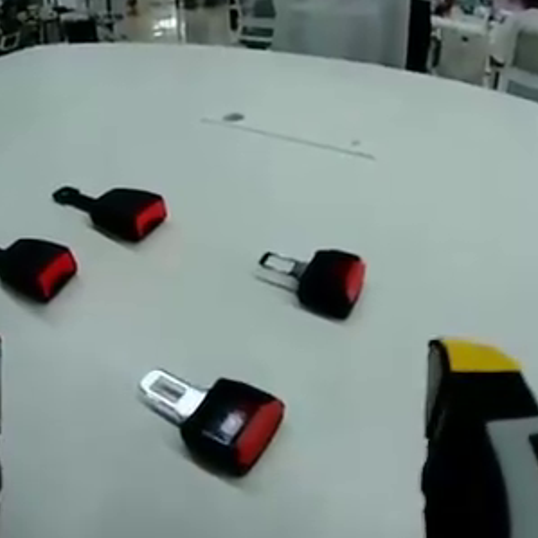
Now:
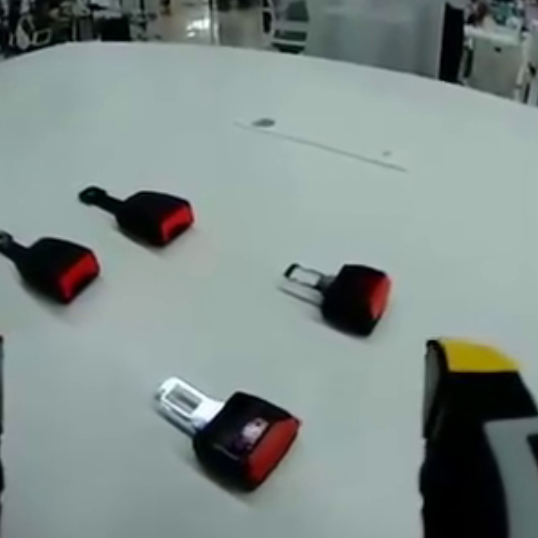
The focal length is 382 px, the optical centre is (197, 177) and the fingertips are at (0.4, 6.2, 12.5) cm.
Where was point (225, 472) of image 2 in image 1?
[215, 458]
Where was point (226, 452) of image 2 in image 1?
[215, 438]
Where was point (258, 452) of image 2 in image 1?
[245, 437]
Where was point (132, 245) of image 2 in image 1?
[107, 242]
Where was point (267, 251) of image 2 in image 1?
[240, 240]
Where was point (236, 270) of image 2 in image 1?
[211, 262]
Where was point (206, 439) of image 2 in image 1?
[193, 427]
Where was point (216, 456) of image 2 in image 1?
[205, 442]
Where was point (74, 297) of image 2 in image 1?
[53, 296]
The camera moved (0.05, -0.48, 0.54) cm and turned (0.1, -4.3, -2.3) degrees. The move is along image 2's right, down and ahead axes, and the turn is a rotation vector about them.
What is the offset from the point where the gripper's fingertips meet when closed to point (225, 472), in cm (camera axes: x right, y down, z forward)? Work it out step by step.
Match in image 1: (215, 458)
Lens distortion: too large to triangulate
Depth: about 16.0 cm
Right of the camera: about 1.5 cm
Down from the camera: about 15.9 cm
Offset = (right, down, depth) - fingertips = (1.5, 15.9, 16.0) - (0.4, 6.2, 12.5) = (1.1, 9.7, 3.5) cm
Between the fingers? no
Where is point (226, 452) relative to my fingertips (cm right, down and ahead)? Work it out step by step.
Match in image 1: (215, 438)
Lens distortion: too large to triangulate
Depth: about 16.2 cm
Right of the camera: about 1.5 cm
Down from the camera: about 14.5 cm
Offset = (right, down, depth) - fingertips = (1.5, 14.5, 16.2) - (0.4, 6.2, 12.5) = (1.1, 8.3, 3.7) cm
Between the fingers? no
